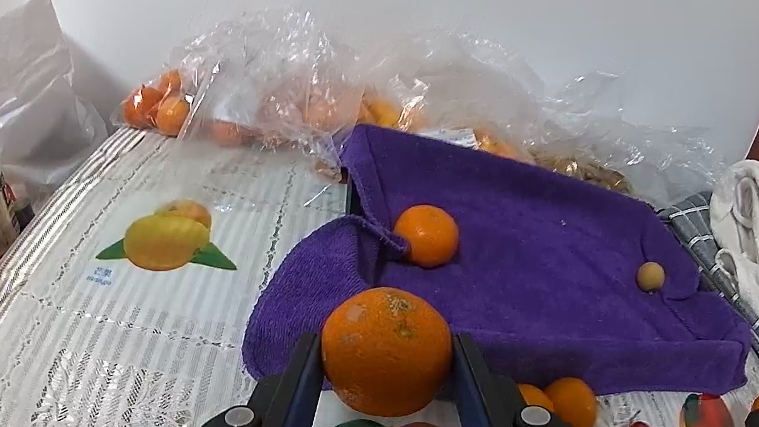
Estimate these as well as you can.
* **distance the orange at pixel (386,346) to the purple towel at pixel (540,280) (centimetres):** 19
* **width of the orange at pixel (386,346) (centimetres):** 4
* **the purple towel depth (centimetres):** 26
